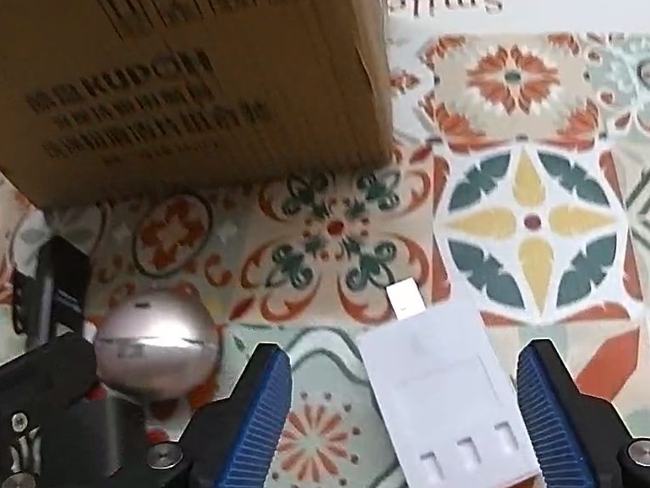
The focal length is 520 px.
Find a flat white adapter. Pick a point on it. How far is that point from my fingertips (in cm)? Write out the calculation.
Where the fingertips would meet: pixel (405, 363), depth: about 12.9 cm
Flat white adapter: pixel (451, 412), depth: about 17.4 cm
Ahead = object depth - fingertip depth = 17.4 - 12.9 = 4.5 cm
Right of the fingertips: about 1.7 cm
Down from the fingertips: about 3.1 cm
Total distance = sqrt(ahead^2 + right^2 + down^2) = sqrt(4.5^2 + 1.7^2 + 3.1^2) = 5.7 cm
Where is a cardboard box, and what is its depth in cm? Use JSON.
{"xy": [175, 61], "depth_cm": 18.9}
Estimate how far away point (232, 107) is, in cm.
21.5
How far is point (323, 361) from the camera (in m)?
0.209
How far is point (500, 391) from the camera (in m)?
0.176
